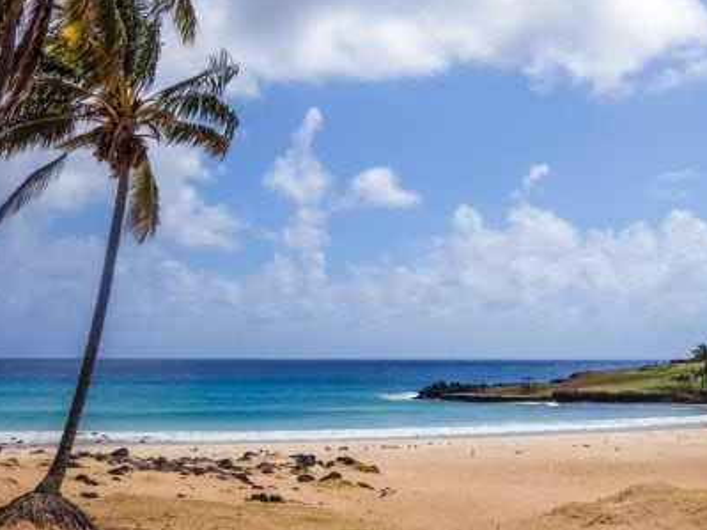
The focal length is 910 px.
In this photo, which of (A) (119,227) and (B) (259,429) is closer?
(A) (119,227)

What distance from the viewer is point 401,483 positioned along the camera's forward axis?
85.9ft

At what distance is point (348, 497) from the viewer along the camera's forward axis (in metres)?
22.7

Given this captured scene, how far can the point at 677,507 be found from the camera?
1564 cm

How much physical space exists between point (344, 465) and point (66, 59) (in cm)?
1611

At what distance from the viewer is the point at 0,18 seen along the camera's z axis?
13520 millimetres

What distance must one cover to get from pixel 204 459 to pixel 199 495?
8.82 m

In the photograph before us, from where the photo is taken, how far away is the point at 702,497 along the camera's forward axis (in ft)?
52.5

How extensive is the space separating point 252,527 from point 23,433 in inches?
1500

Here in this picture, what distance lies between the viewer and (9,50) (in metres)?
13.8

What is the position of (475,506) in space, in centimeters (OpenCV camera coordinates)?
(286, 562, 2107)

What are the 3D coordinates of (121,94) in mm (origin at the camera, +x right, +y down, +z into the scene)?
(-4152, -3057, 16609)

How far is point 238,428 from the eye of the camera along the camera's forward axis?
2229 inches

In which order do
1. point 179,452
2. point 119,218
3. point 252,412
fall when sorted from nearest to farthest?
point 119,218
point 179,452
point 252,412

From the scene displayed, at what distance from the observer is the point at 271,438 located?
158 feet

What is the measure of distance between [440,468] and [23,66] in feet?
66.3

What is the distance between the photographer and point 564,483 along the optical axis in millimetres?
25977

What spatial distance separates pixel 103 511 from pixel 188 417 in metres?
50.3

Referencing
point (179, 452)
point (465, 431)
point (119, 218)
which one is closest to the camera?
point (119, 218)

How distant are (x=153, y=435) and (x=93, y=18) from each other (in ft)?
123

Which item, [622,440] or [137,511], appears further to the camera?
[622,440]

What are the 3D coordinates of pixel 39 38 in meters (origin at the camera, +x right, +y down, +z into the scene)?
(-4.87, -3.53, 14.48)

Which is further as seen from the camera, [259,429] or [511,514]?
[259,429]
